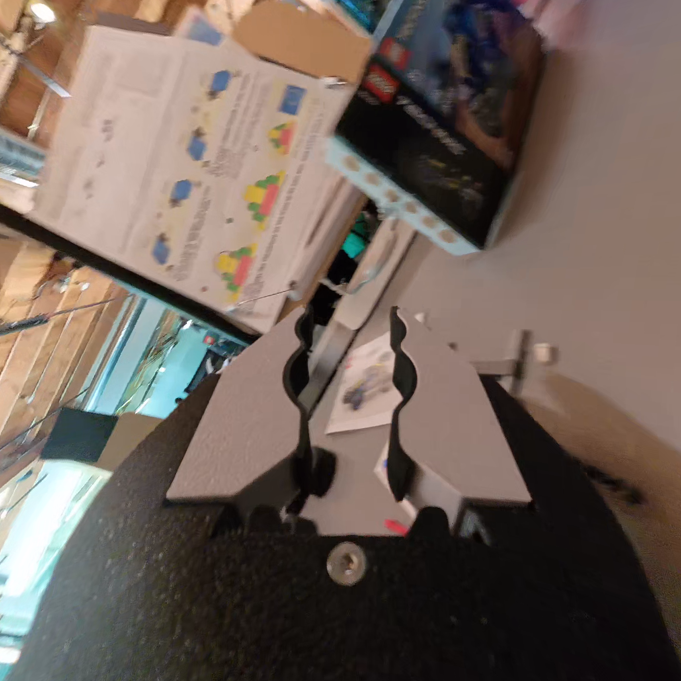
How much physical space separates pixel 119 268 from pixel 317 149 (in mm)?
553

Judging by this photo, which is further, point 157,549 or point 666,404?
point 666,404

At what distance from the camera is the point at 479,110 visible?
0.825 ft

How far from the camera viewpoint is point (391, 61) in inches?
8.73

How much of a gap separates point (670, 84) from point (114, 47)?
603 millimetres

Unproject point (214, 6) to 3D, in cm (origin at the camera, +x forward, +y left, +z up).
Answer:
(478.0, 182.5, 487.8)

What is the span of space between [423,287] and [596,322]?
0.181 m

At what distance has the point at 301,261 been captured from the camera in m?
0.339

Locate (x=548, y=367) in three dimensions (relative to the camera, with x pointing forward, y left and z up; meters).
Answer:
(0.154, -0.102, -0.013)

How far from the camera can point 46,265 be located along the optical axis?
4544 millimetres

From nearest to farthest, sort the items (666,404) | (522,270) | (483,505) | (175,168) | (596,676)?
(596,676) < (483,505) < (666,404) < (522,270) < (175,168)

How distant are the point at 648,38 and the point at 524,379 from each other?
0.232 m

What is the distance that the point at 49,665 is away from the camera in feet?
0.144

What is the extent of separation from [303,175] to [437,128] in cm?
17.1

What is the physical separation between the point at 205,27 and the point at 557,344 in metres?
0.512

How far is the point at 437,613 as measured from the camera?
0.145 feet

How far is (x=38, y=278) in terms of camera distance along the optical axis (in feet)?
14.807

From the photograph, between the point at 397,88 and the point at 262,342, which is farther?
the point at 397,88

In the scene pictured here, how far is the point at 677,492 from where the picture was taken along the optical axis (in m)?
0.095

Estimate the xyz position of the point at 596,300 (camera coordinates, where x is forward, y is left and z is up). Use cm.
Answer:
(14.8, -12.1, 1.9)

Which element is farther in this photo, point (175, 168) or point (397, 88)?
point (175, 168)

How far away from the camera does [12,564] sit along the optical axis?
16.373 ft

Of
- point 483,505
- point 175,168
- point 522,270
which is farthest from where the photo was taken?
point 175,168
